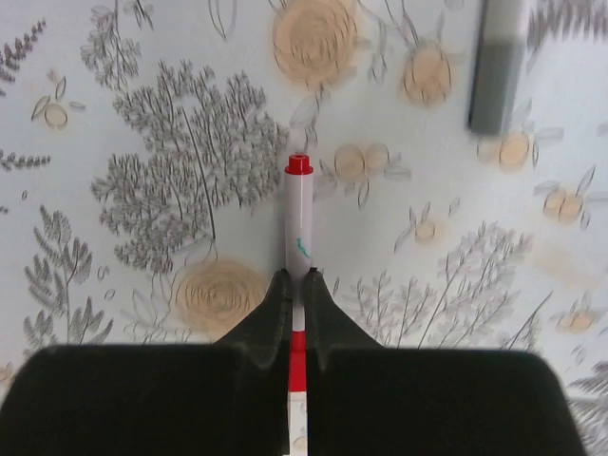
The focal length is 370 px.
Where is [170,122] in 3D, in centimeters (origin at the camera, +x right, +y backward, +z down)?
(-4.6, -12.7, -3.8)

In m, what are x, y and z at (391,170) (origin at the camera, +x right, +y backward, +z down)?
(0.032, -0.137, -0.023)

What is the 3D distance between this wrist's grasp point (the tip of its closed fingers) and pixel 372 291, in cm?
3.3

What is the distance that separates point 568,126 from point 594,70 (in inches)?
0.74

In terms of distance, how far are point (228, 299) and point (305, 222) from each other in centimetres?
5.1

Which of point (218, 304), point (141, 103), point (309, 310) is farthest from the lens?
point (218, 304)

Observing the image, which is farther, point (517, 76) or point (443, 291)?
point (443, 291)

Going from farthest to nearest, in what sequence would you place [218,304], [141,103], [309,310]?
[218,304], [141,103], [309,310]

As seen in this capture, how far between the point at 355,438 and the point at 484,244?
0.460ft

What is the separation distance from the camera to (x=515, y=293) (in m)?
0.163

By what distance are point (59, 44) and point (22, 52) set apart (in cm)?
1.2

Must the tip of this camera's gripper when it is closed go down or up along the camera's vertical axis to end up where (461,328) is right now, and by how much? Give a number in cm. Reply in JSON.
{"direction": "down", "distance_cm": 2.5}

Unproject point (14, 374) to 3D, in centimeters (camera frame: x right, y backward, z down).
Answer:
(-13.3, -17.0, 6.6)

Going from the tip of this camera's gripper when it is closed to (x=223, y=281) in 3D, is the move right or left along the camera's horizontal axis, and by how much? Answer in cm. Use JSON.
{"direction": "left", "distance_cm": 3.2}

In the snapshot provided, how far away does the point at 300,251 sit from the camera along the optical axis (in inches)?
5.47

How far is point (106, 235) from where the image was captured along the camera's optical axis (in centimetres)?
14.3

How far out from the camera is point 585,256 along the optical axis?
157 millimetres

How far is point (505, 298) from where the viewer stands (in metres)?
0.164

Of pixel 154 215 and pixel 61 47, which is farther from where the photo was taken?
pixel 154 215

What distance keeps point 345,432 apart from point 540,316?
0.171 metres

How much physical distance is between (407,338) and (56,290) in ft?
0.502

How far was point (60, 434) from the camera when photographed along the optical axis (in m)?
0.030

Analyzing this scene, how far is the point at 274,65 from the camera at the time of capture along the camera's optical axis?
4.77 inches

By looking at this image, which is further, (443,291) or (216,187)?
(443,291)

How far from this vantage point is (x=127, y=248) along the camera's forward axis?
146 mm

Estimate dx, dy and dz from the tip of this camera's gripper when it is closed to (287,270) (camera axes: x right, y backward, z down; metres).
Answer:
(-0.005, 0.004, -0.004)

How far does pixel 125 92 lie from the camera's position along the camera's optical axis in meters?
0.122
